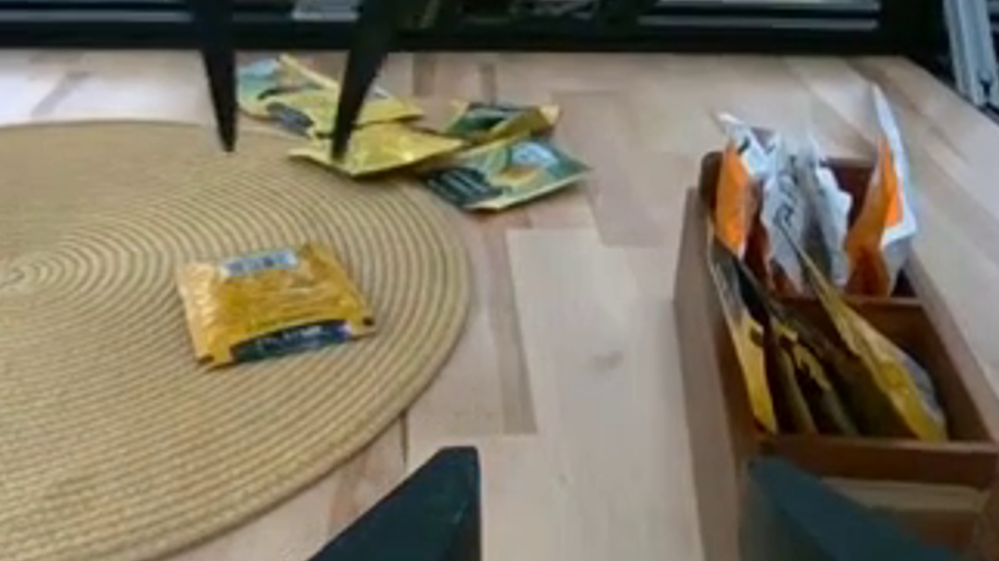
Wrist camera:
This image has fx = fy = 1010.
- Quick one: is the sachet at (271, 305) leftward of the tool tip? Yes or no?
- yes
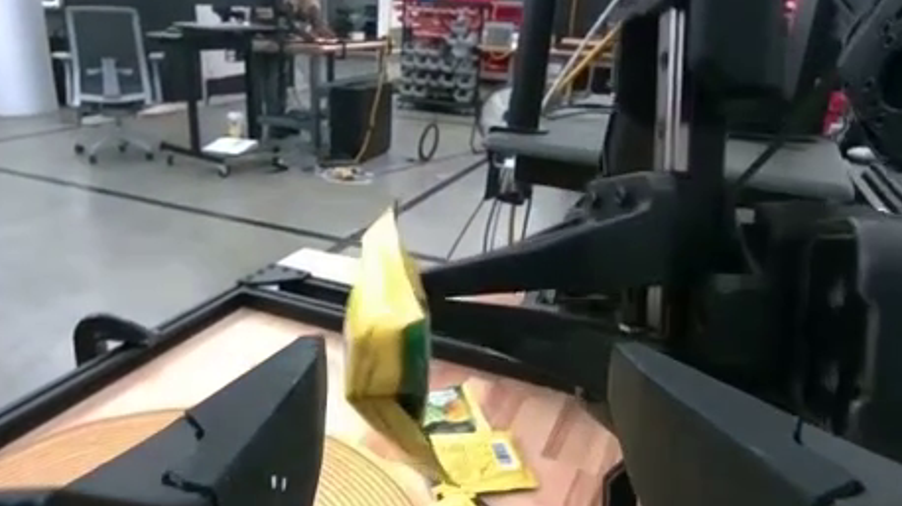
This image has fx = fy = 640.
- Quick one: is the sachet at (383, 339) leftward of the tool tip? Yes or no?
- yes
